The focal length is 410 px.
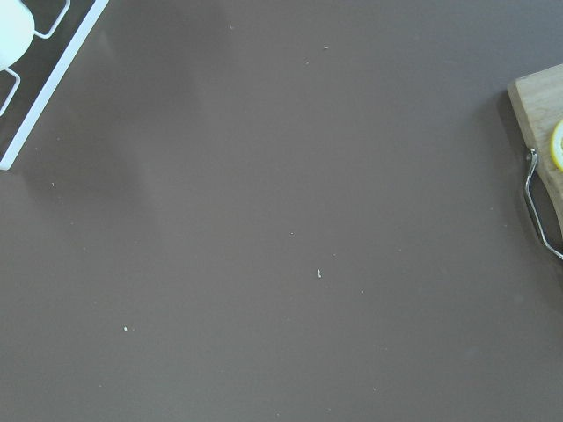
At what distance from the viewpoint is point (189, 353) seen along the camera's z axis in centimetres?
37.5

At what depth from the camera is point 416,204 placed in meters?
0.369

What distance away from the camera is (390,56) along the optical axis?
374mm

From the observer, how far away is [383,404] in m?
0.366

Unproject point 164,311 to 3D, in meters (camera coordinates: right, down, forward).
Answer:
(-0.108, 0.090, 0.377)

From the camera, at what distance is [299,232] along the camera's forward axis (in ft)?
1.225

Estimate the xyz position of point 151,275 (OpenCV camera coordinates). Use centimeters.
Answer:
(-12.0, 5.7, 37.8)

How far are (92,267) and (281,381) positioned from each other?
20.3cm

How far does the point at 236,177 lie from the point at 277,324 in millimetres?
140

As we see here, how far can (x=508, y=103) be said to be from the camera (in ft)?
1.208

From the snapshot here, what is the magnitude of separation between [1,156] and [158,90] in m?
0.162

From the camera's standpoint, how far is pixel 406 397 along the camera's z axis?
1.200ft

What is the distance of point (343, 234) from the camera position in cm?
37.2

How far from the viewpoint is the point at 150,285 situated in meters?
0.378

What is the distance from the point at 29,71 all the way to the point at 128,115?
104mm

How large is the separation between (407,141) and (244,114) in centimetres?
15.1

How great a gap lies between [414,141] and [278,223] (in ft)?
0.475

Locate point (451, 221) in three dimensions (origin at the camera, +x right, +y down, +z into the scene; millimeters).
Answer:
(153, 7, 368)
